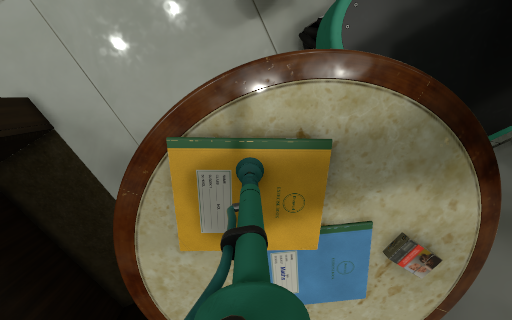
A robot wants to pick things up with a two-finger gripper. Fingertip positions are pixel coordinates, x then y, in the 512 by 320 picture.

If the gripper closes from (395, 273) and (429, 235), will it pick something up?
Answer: Yes

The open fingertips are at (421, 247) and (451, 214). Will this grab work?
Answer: No

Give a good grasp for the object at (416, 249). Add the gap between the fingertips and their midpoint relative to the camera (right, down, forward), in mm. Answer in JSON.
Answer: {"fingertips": [[395, 267], [426, 238]], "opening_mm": 65, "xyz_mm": [243, 147, 313]}

